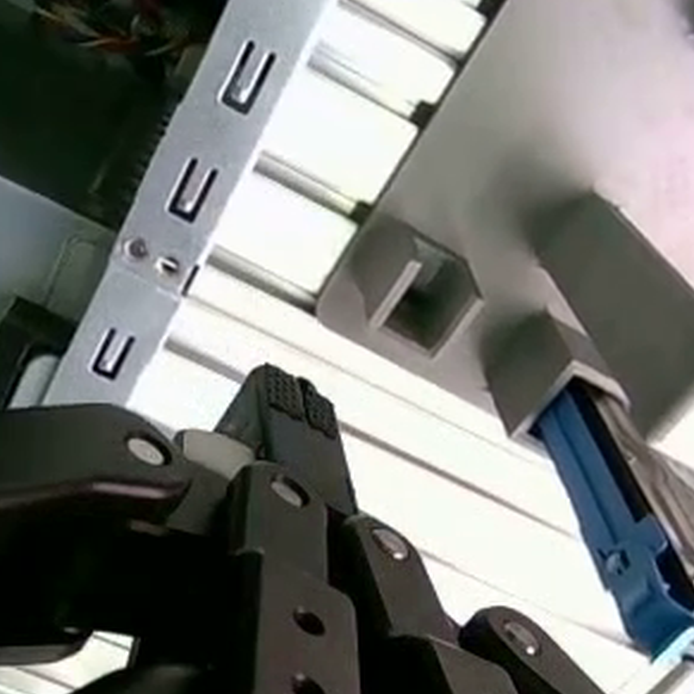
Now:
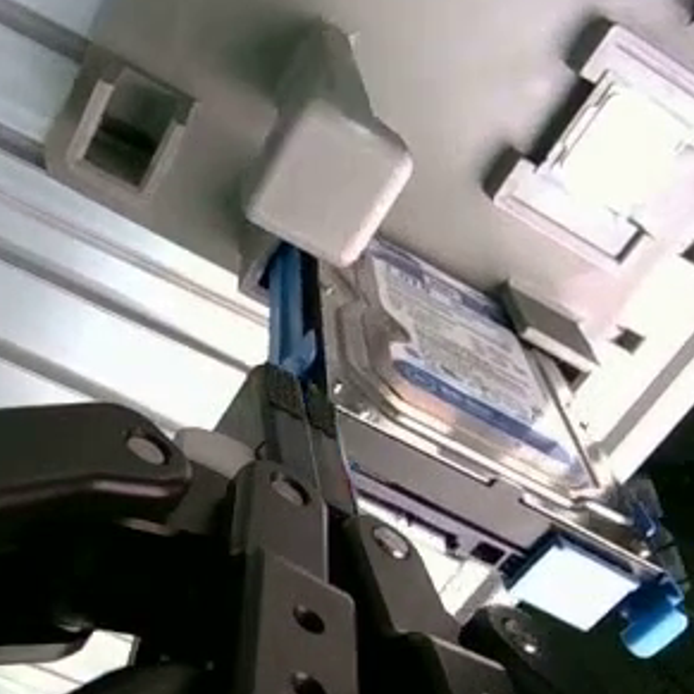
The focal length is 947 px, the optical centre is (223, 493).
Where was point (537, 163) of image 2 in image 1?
out of view
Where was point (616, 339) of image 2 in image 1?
out of view
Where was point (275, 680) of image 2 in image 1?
on the gripper
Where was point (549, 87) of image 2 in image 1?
out of view
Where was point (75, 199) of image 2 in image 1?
[335, 340]
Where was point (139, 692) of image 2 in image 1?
on the gripper
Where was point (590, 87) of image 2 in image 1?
out of view
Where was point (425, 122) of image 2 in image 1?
hidden
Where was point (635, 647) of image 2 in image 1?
out of view
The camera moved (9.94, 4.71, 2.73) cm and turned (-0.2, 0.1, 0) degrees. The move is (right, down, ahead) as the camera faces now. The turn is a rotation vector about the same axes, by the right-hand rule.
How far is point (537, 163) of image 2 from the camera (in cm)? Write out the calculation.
Match in image 1: out of view, so can't triangulate
Depth ≈ 32.5 cm
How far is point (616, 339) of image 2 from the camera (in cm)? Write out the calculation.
Match in image 1: out of view, so can't triangulate
Depth ≈ 38.1 cm
